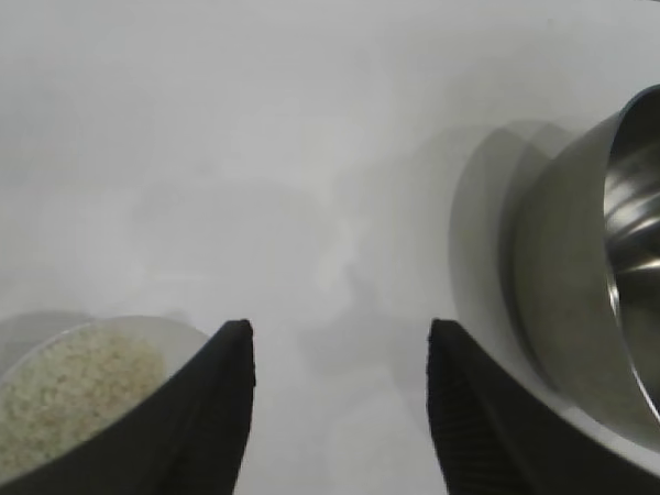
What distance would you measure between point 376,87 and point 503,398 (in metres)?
0.26

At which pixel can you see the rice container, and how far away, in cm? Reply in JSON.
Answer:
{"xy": [81, 393], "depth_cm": 16.3}

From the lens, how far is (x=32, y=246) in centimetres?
21.0

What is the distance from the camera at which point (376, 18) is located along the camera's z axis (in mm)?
335

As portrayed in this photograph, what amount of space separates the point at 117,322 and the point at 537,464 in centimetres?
14.1

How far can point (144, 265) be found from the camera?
23.1 centimetres

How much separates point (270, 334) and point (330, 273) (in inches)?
1.79

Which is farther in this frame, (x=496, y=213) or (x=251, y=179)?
(x=496, y=213)

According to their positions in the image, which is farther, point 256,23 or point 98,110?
point 256,23

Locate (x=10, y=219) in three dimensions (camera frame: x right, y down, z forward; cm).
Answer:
(-11.4, -1.0, 20.8)

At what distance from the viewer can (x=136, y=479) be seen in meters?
0.07

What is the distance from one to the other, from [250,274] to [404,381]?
0.10 m

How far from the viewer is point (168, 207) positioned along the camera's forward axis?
24.2 cm

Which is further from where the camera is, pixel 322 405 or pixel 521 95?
pixel 521 95

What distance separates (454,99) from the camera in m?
0.36

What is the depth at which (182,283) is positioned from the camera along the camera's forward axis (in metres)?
0.24

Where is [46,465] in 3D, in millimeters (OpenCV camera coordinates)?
(-34, 26, 71)

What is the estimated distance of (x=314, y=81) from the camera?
0.30 metres
